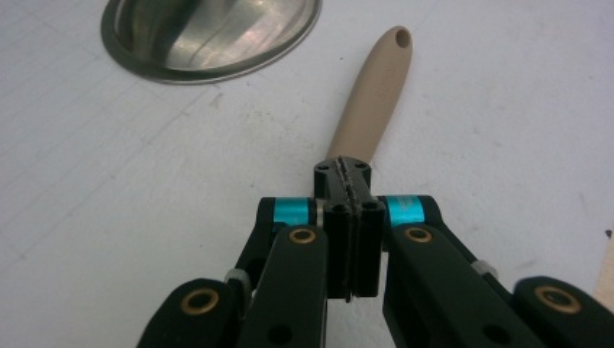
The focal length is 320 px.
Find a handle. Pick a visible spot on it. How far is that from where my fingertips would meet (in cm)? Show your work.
Where the fingertips would meet: pixel (331, 192), depth ≈ 11.2 cm
Handle: pixel (380, 80), depth ≈ 15.7 cm
Ahead = object depth − fingertip depth = 15.7 − 11.2 = 4.5 cm
Right of the fingertips ≈ 2.8 cm
Down from the fingertips ≈ -5.3 cm
Distance = √(ahead² + right² + down²) = √(4.5² + 2.8² + (-5.3)²) = 7.5 cm
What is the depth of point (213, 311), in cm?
5.2
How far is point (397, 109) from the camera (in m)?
0.16
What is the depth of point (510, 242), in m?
0.13
